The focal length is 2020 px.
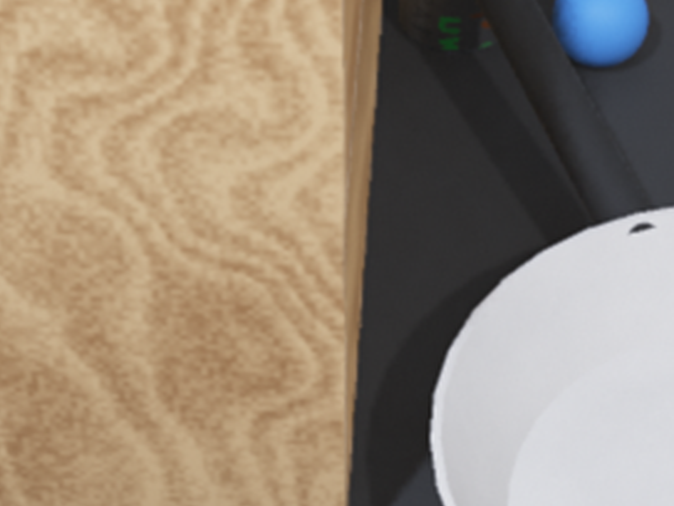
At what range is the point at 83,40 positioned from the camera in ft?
1.799

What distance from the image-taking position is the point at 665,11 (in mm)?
927

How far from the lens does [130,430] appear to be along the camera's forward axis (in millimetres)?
649

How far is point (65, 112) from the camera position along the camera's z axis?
565mm
